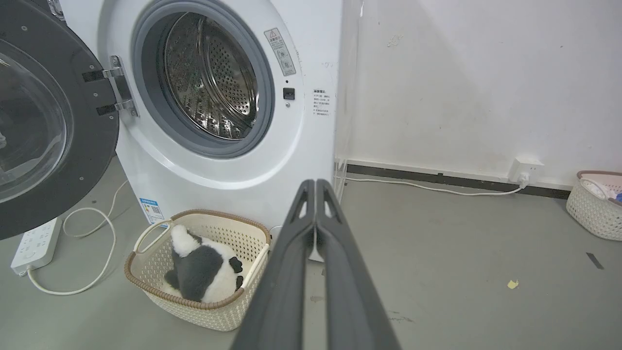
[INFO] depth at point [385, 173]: 105.0 centimetres
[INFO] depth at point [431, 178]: 101.3 centimetres
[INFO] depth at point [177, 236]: 59.3 centimetres
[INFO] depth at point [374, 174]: 106.5 centimetres
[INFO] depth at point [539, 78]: 75.2 centimetres
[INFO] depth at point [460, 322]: 54.8 centimetres
